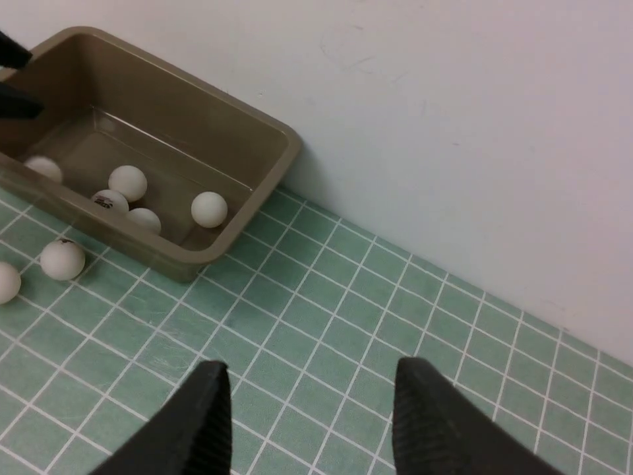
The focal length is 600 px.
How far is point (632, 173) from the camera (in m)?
0.54
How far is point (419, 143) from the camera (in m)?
0.61
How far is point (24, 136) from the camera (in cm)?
66.0
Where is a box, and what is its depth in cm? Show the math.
Position in the image: (133, 113)
Edge pixels: (78, 228), (166, 62)
Size in pixels = √((166 - 78)² + (228 - 62)²) = 188 px
True size ≈ 21.4 cm
Depth = focal length · true size / size in pixels = 600 · 21.4 / 188 = 68.3 cm
